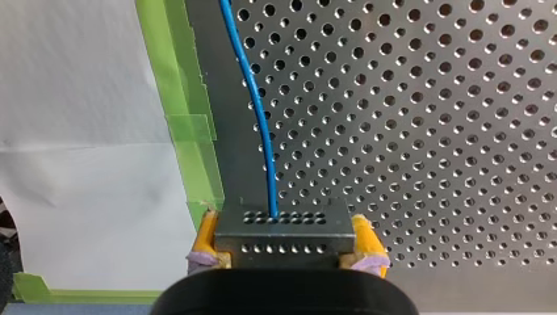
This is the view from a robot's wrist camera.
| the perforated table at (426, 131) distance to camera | 31.3 cm |
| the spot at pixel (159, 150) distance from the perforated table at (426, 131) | 23.4 cm |
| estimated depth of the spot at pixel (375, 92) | 30.6 cm |
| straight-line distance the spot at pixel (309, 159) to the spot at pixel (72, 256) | 32.8 cm |
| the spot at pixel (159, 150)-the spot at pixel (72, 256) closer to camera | The spot at pixel (159, 150) |
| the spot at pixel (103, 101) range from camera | 35.8 cm |
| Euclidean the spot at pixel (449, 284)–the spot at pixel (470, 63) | 21.5 cm |
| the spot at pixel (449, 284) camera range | 38.6 cm |
